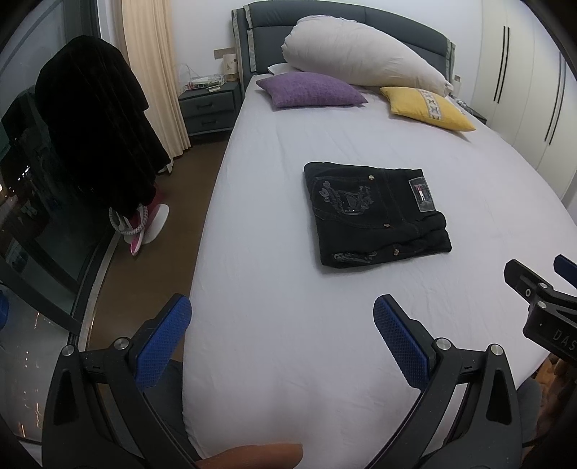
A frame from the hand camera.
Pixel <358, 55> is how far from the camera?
Maybe 84.6 centimetres.
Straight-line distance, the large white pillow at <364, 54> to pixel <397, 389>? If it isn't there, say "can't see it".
It comes to 134.5 centimetres.
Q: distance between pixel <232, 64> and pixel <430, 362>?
It's about 221.7 centimetres.
